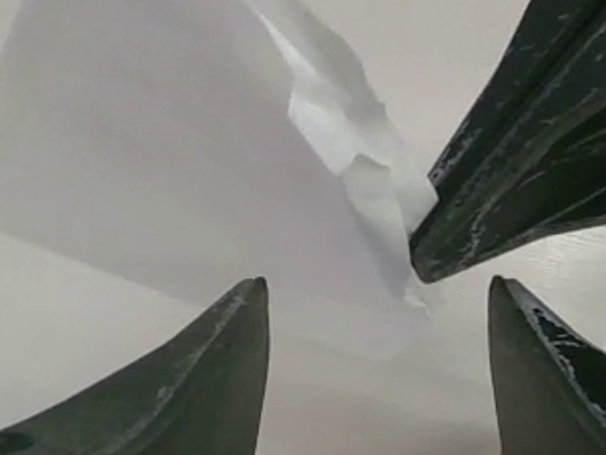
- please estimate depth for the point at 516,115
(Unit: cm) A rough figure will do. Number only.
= 14
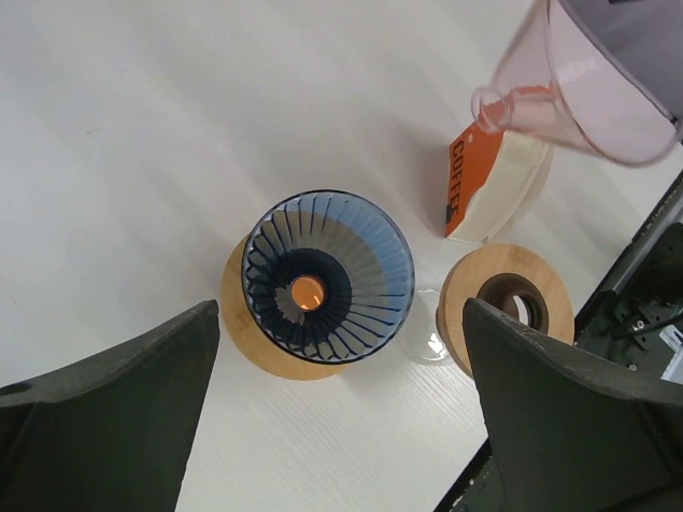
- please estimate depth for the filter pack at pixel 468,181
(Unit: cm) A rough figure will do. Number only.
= 47
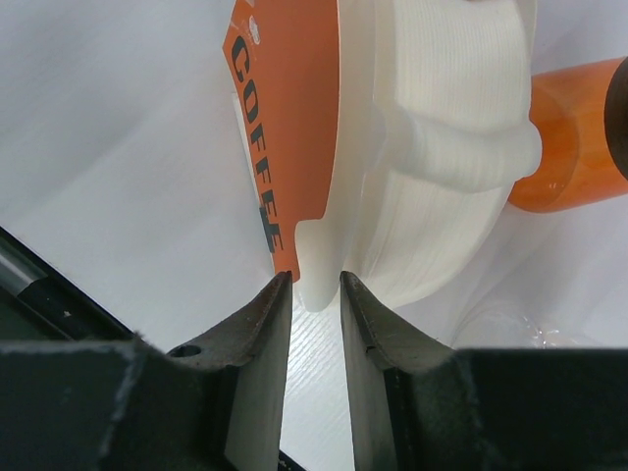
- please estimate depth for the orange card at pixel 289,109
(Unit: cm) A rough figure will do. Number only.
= 14
